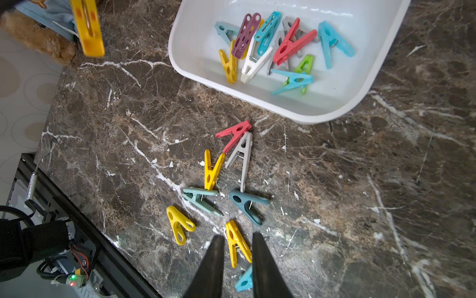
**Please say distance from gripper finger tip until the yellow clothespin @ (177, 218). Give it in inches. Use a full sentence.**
The separation between the fingertips and the yellow clothespin @ (177, 218) measures 7.7 inches.

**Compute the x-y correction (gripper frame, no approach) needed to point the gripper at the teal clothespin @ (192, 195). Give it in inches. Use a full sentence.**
In the end effector's frame, pointing the fingers straight at the teal clothespin @ (192, 195) calls for a shift of 2.9 inches to the left and 3.7 inches down.

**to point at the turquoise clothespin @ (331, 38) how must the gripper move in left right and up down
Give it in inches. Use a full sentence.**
The alignment correction needed for the turquoise clothespin @ (331, 38) in the gripper frame is 4.5 inches to the right and 4.3 inches up.

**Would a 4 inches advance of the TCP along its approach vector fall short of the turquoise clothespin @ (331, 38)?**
yes

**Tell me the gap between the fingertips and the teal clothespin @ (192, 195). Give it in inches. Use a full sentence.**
The distance from the fingertips to the teal clothespin @ (192, 195) is 7.4 inches.

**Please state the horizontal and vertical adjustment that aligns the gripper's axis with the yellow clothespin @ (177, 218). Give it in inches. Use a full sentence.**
To line the gripper up with the yellow clothespin @ (177, 218) in its own frame, it should move 3.7 inches to the left and 4.7 inches down.

